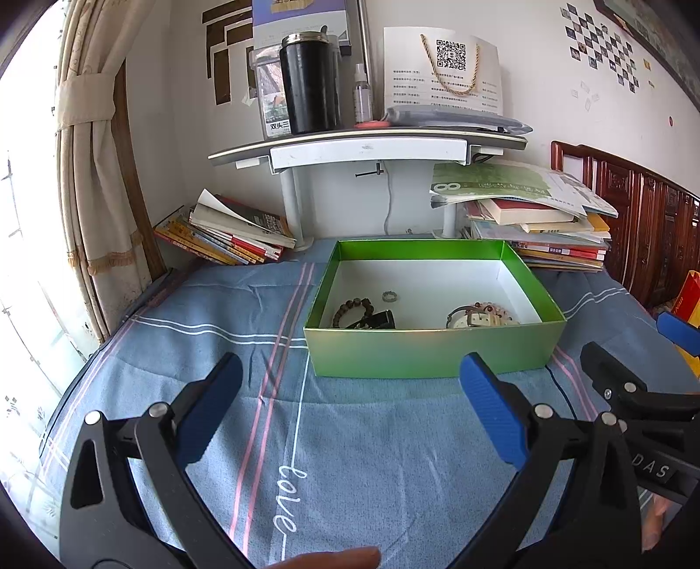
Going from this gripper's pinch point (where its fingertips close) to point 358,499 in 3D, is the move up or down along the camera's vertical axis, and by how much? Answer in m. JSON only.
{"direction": "down", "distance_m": 0.147}

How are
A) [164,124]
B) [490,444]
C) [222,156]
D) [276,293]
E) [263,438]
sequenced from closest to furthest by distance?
[490,444]
[263,438]
[222,156]
[276,293]
[164,124]

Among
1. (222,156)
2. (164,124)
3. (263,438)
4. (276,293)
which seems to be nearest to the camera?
(263,438)

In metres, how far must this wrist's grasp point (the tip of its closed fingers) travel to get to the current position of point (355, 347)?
0.128

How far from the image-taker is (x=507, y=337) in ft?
0.749

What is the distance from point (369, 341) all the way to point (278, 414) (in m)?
0.123

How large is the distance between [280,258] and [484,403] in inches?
20.13

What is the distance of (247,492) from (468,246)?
43.1cm

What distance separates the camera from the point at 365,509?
157 millimetres

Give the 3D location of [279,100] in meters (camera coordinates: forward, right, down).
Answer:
(0.366, -0.116, -0.296)

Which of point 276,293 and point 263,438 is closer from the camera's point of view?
point 263,438

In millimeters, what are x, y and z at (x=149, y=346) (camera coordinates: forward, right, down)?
(335, -321, 110)

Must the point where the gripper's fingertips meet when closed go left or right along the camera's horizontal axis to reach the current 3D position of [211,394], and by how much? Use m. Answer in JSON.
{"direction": "left", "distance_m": 0.048}

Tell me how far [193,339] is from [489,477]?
16.13 inches

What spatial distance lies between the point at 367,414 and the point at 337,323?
14.3 cm

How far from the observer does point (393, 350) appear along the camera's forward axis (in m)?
0.252

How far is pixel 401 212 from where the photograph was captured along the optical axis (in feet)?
2.085

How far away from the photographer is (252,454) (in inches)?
8.02

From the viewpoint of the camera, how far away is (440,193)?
0.368 meters

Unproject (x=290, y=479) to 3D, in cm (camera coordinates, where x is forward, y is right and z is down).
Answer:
(18.4, -5.2, 17.7)

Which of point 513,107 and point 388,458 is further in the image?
point 513,107

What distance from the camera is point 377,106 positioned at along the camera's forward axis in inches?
16.95

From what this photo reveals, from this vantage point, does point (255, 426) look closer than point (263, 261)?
Yes

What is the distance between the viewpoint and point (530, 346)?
23.2 centimetres

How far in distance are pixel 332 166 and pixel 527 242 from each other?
442 millimetres

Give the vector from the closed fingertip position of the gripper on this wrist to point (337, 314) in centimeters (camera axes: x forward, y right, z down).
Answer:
(24.0, -1.6, 1.5)

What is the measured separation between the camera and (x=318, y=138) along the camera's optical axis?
0.298m
